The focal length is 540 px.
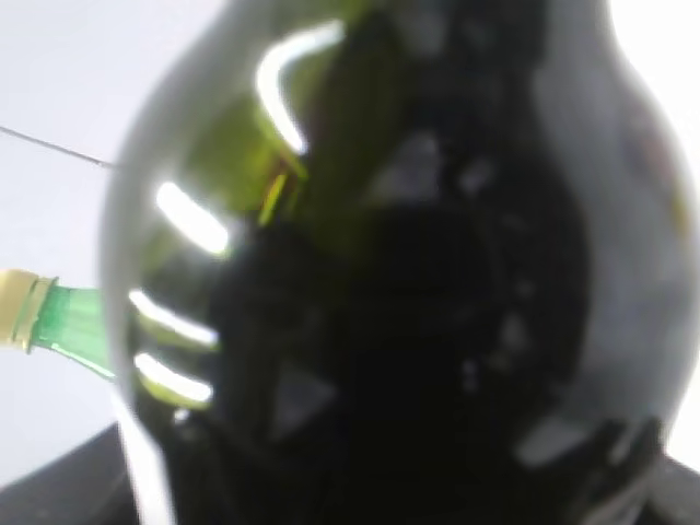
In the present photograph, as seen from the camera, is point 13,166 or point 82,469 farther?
point 13,166

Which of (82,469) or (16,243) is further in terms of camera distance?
(16,243)

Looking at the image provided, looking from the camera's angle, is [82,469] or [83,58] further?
[83,58]

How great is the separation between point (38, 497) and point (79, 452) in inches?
0.48

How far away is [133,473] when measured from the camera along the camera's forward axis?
0.072 meters

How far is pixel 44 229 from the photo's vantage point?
339mm

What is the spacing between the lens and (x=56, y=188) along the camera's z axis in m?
0.336

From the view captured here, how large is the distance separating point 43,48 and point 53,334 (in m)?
0.211

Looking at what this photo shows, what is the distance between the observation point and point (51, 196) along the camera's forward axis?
13.25 inches

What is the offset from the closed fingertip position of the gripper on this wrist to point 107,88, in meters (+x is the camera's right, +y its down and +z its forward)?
(-0.150, -0.130, 0.209)

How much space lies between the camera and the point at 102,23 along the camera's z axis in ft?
1.088

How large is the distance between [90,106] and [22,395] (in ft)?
0.668

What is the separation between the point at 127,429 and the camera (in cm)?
8.7

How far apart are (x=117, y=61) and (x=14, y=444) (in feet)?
0.886

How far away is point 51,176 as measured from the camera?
336 millimetres

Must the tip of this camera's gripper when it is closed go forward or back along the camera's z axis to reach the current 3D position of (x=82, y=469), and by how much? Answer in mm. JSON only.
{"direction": "back", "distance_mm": 47}

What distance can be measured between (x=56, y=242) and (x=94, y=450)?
29.8cm

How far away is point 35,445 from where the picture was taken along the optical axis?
372 mm

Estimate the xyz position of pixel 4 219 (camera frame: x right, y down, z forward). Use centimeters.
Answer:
(-21.6, -1.6, 34.1)

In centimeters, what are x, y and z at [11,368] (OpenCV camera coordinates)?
(-23.2, 8.5, 37.2)

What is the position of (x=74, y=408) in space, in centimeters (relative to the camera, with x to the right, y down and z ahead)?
(-18.6, 11.1, 36.8)

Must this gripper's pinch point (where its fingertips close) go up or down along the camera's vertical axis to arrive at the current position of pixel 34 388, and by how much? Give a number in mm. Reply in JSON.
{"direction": "down", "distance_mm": 63}

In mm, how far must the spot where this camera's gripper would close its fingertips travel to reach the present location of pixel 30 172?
307

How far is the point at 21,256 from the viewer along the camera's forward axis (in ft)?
1.117
